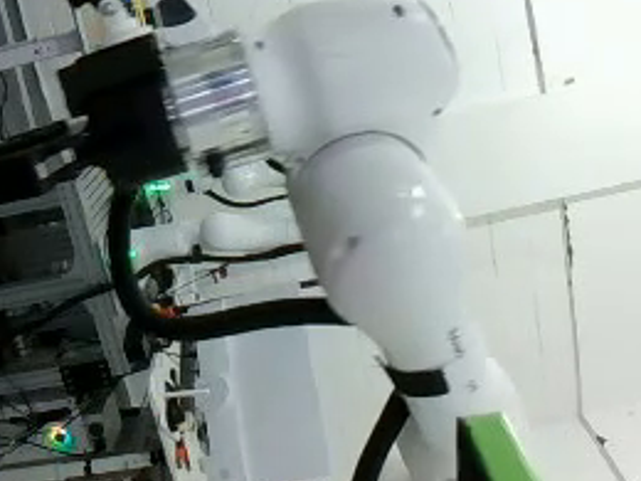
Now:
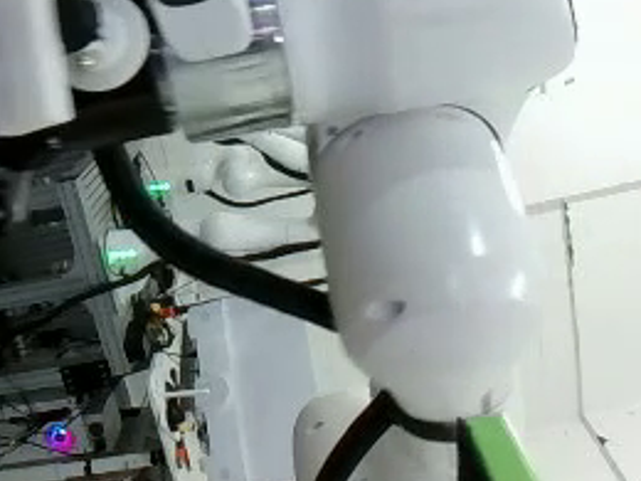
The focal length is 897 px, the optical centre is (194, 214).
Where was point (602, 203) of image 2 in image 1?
[602, 203]
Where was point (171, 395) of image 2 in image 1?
[171, 395]
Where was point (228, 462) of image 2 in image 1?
[227, 462]
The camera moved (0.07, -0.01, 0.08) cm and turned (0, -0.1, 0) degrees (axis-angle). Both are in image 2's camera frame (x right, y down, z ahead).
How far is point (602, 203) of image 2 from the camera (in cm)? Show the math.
Match in image 1: (602, 203)
Lens distortion: too large to triangulate
Depth ≈ 421.2 cm
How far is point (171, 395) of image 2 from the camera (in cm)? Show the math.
Match in image 1: (171, 395)
Lens distortion: small
Corrected for the turn = (171, 395) rotated by (0, 0.1, 0) degrees = (173, 395)
Disparity in x = 173 - 171 = 2 px, too small to triangulate
Depth ≈ 253.5 cm
